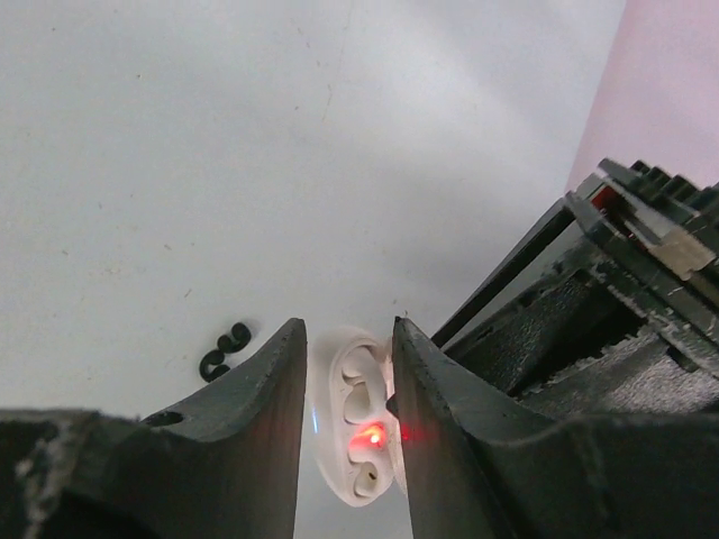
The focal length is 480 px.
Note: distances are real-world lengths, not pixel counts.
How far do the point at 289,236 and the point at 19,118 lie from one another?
193 millimetres

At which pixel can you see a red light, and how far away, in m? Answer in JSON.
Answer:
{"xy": [370, 436], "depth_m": 0.159}

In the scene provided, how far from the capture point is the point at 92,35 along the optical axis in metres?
0.275

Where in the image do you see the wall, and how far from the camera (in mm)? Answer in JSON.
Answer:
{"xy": [702, 80], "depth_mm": 554}

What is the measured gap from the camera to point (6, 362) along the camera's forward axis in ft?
0.934

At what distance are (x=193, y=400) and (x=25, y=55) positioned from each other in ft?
0.891

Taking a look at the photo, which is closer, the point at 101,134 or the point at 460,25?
the point at 101,134

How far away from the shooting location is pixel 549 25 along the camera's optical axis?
542 mm

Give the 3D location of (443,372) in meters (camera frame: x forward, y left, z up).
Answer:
(0.098, -0.017, -0.021)

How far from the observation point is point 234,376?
0.316 feet

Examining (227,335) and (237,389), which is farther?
(227,335)

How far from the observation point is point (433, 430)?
7.8 cm

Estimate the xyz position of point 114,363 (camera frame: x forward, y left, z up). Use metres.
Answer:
(0.326, 0.168, -0.064)

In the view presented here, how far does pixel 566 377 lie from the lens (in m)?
0.126

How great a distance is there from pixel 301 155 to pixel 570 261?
302 millimetres

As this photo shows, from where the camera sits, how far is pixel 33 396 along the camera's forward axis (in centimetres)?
29.9

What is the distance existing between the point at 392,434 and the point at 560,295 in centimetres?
7.4

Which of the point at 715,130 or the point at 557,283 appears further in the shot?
the point at 715,130

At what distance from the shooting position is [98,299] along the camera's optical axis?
0.310 metres
